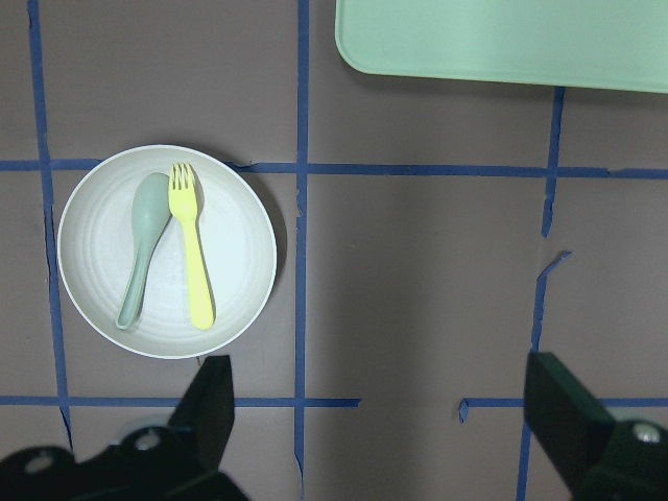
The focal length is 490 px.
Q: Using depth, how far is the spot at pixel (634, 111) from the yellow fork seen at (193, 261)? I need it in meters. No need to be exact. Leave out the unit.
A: 0.44
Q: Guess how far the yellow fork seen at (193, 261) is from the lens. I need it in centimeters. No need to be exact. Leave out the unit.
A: 46
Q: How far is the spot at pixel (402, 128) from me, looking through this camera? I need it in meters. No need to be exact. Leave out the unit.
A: 0.46
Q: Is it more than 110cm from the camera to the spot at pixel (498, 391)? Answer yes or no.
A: no
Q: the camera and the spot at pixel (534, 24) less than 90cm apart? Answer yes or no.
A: yes
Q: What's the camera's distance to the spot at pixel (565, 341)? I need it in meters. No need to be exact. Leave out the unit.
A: 0.50
